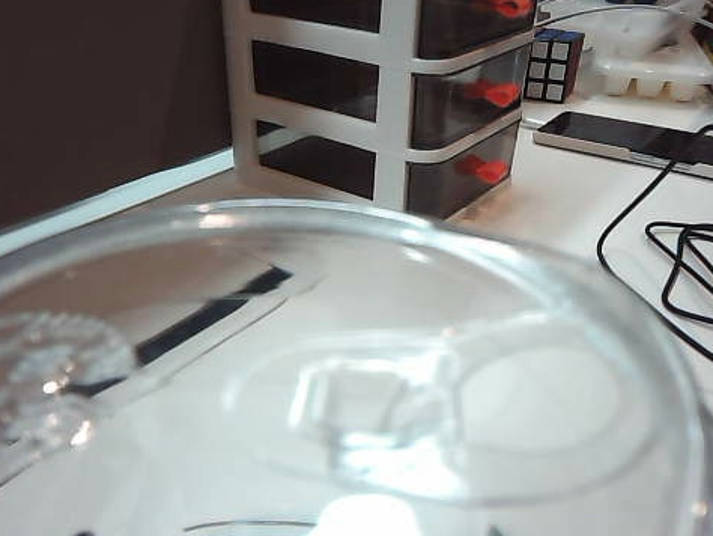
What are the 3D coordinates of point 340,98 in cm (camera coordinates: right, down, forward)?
(-0.9, -10.0, 40.6)

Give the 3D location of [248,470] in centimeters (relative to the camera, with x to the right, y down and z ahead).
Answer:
(-3.9, 7.4, 24.9)

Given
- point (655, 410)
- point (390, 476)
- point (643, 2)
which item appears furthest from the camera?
point (643, 2)

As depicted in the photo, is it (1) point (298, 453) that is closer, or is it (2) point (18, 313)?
(1) point (298, 453)

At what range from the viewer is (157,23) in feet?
1.312

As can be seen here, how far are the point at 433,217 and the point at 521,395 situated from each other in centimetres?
15.2

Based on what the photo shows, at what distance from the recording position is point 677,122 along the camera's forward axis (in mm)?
626

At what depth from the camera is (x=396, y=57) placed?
1.211 ft

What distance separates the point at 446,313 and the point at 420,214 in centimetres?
8.6

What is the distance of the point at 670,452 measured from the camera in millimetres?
261

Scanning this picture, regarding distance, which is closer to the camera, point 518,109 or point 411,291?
point 411,291

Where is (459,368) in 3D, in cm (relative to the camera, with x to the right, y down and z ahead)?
(4.6, 4.5, 30.6)

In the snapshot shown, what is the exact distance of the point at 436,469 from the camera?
0.254 metres

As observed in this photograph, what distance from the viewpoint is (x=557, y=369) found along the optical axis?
0.306 meters

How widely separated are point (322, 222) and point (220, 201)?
0.252 feet

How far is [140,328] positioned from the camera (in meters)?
0.325

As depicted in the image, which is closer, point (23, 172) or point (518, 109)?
point (23, 172)

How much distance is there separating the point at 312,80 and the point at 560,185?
199 mm

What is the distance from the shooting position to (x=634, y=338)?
0.326 metres

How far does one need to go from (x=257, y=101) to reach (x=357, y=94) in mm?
80

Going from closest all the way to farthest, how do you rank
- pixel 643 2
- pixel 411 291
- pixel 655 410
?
1. pixel 655 410
2. pixel 411 291
3. pixel 643 2

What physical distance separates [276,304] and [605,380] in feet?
0.526

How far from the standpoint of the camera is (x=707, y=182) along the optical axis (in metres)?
0.504
